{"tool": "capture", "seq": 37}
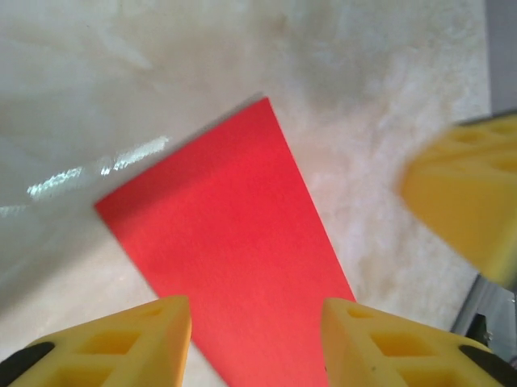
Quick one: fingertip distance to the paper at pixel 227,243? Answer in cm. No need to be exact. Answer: About 6 cm
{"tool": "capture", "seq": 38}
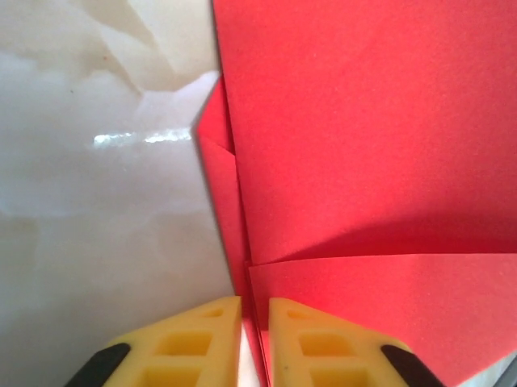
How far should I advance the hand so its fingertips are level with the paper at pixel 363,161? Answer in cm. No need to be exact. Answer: About 2 cm
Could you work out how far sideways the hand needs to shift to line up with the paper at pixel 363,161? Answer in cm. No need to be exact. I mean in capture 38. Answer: 3 cm right
